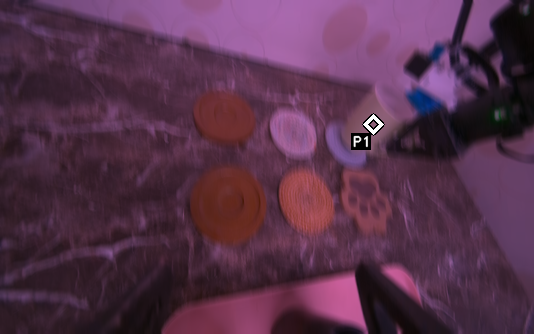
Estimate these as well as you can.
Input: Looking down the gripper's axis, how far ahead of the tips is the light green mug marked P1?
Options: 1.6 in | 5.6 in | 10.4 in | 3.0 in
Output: 10.4 in
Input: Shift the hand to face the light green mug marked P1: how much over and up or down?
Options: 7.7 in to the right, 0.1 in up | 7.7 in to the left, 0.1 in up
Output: 7.7 in to the right, 0.1 in up
